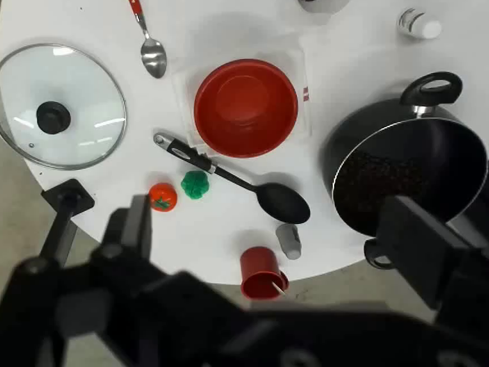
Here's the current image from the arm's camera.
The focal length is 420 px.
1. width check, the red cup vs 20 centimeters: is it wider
no
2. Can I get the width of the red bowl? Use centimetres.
16.4
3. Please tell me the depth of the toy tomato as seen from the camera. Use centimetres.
80.1
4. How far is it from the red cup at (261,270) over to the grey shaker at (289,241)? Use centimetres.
8.2
